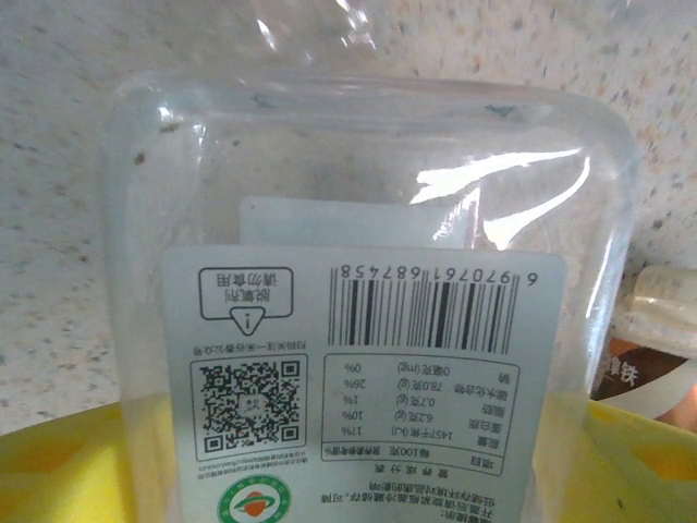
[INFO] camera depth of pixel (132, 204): 15.3 cm
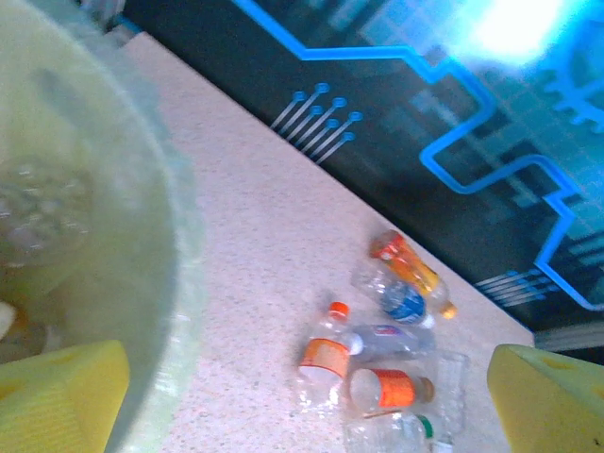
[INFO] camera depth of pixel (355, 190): 74.9 cm
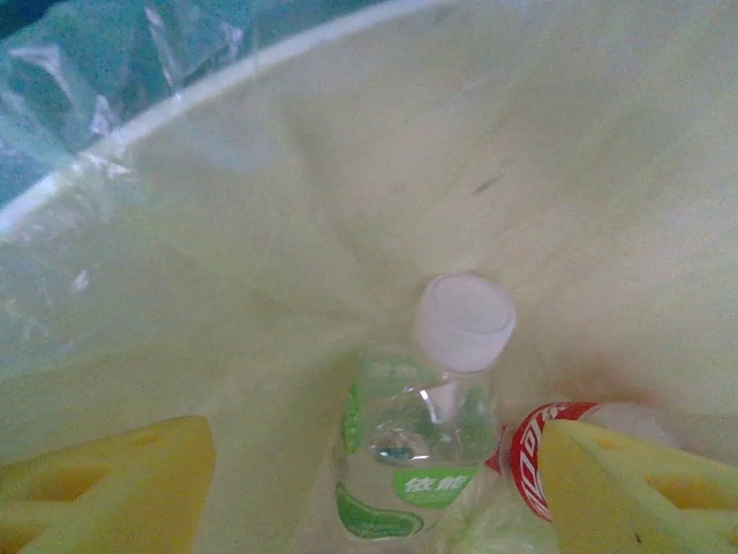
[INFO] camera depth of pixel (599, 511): 7.0 cm
